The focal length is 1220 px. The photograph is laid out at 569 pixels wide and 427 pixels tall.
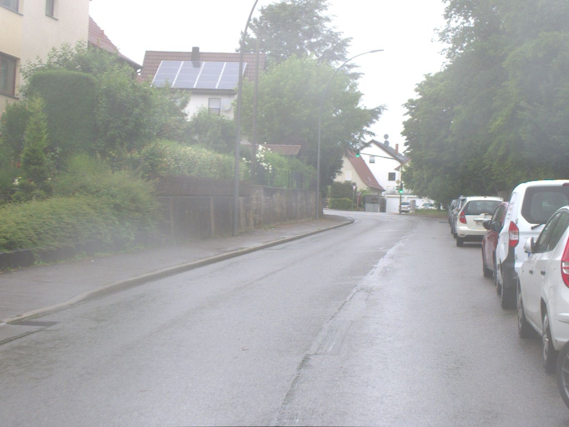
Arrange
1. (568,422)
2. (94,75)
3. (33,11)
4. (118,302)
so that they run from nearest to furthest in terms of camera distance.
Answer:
(568,422), (118,302), (94,75), (33,11)

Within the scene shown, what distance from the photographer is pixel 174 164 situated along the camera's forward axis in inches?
1228

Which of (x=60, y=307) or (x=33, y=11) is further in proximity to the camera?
(x=33, y=11)

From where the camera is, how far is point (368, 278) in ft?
77.5

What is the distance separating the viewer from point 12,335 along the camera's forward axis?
43.5 ft

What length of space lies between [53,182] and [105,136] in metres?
6.41

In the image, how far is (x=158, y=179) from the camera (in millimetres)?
30837

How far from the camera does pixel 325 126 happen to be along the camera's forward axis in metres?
75.1

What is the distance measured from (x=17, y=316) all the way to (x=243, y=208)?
2773 cm

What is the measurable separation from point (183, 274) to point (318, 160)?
49703 mm

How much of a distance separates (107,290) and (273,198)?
3168 centimetres

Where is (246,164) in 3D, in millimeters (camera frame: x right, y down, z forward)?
(-1372, -1751, 43969)

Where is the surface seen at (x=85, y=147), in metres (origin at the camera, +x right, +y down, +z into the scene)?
(-5.12, -1.69, 31.36)

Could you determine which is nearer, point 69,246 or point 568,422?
point 568,422

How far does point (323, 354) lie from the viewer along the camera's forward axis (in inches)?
480

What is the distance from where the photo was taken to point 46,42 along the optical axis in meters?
42.2

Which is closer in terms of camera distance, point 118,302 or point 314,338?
point 314,338

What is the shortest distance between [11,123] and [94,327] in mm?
21068

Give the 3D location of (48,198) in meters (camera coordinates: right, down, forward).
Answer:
(-4.92, -0.32, 25.31)

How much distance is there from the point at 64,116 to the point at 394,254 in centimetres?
949

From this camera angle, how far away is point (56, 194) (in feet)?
84.5

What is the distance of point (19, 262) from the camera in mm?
20270

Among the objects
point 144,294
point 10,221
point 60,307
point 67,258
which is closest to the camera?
point 60,307
